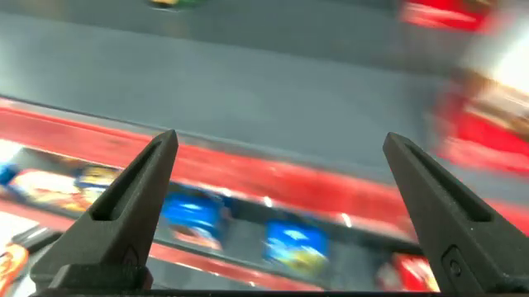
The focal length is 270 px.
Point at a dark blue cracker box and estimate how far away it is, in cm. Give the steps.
Location: (296, 240)
Opposite edges: (266, 242), (326, 253)
Apparent span = sqrt((326 - 266)^2 + (253 - 242)^2) = 61 px
Actual span ≈ 9.8 cm
Distance = focal length * actual span / apparent span = 270 * 9.8 / 61 = 43.4 cm
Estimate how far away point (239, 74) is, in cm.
28.8
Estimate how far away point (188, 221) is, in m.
0.45
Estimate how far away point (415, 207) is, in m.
0.10
